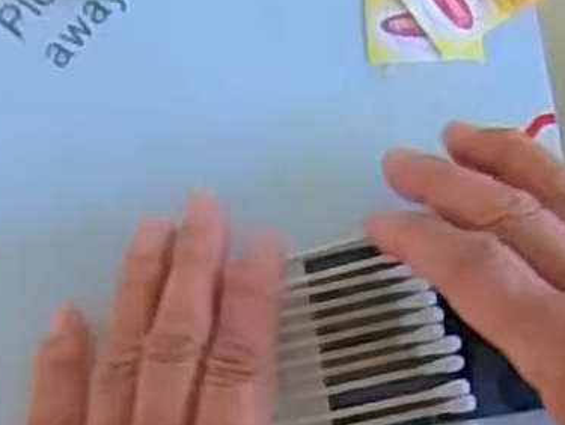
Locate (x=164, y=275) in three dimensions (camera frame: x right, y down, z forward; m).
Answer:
(-0.035, 0.019, 0.359)

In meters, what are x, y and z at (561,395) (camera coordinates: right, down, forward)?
(0.072, 0.048, 0.303)

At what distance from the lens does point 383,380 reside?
1.229 ft

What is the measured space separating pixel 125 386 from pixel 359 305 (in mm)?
79

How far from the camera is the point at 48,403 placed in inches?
14.24

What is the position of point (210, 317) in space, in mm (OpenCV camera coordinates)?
(-21, 31, 350)

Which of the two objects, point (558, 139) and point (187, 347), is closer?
point (187, 347)

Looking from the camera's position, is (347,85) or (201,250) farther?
(347,85)

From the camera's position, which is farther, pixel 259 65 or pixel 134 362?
pixel 259 65

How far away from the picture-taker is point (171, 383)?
34.3cm

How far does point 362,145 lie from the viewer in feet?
1.293

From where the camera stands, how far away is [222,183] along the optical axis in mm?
399

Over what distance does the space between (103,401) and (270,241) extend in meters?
0.067

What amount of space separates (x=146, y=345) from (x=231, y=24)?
120mm

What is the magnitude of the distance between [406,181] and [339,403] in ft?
0.241

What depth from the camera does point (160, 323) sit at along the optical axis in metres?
0.350

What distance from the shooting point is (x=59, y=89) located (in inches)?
15.87

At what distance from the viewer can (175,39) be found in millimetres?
405

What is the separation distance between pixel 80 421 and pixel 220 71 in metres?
0.125

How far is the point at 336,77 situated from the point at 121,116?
74mm

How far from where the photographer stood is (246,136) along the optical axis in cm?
40.0
